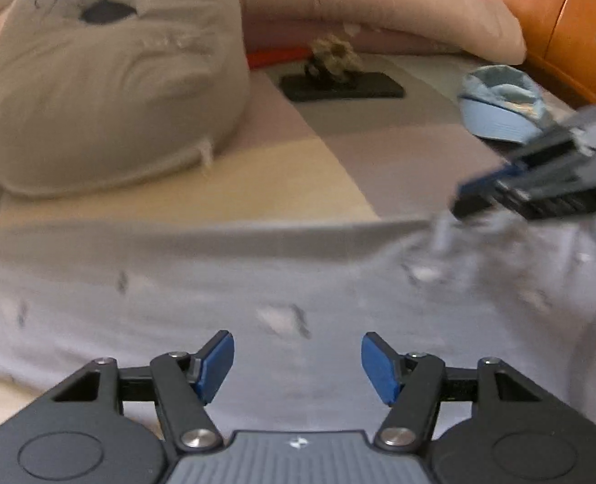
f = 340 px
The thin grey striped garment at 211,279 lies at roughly 8.3 inches from the camera.
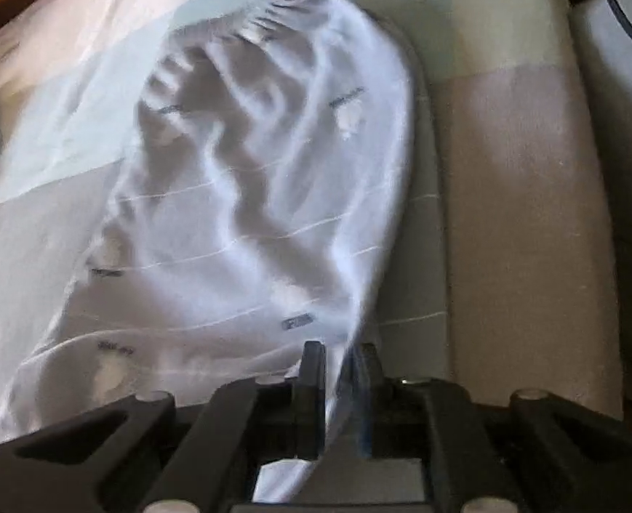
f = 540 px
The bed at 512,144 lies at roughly 8.3 inches from the camera.
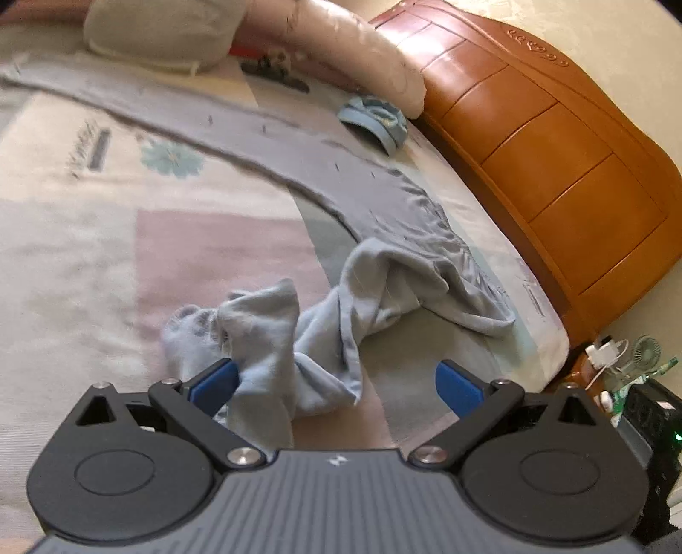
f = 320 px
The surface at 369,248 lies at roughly 11.0 inches from the camera.
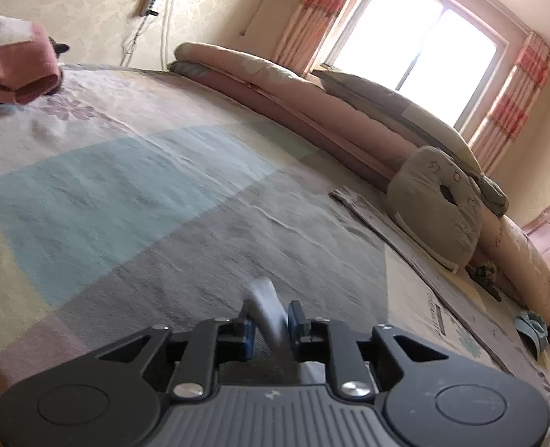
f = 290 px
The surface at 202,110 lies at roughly 24.3 inches from the camera.
